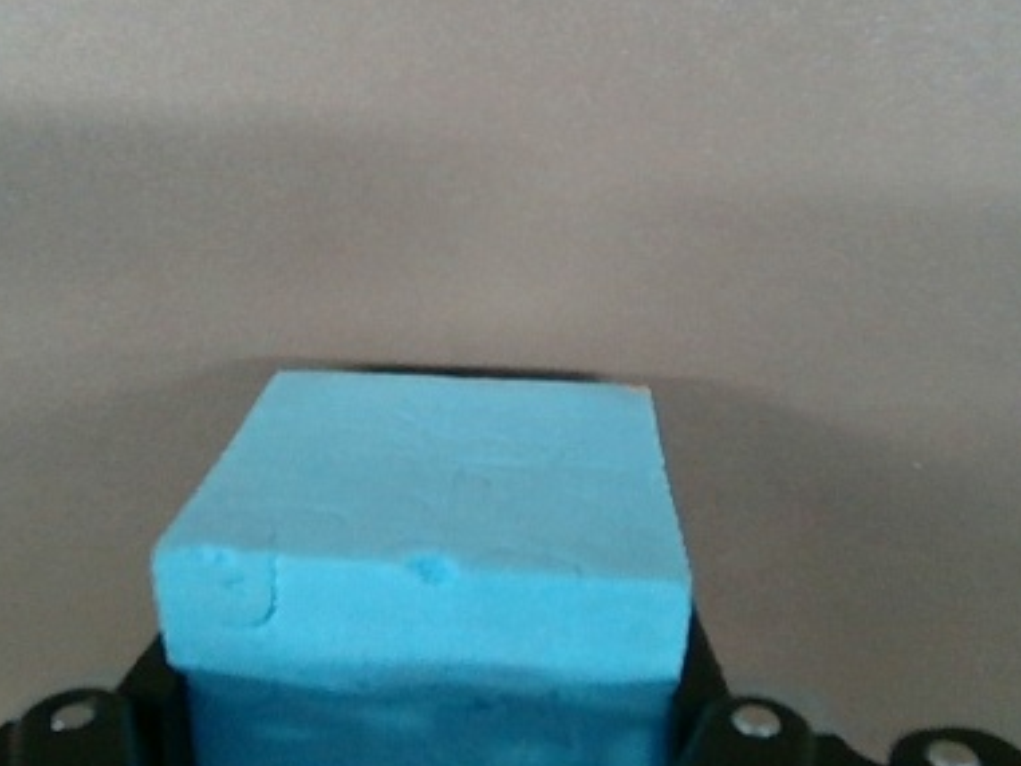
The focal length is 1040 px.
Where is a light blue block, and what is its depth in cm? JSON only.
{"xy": [427, 579], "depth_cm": 11.0}
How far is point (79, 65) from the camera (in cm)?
17.5
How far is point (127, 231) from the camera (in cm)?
18.2
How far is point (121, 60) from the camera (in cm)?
17.5
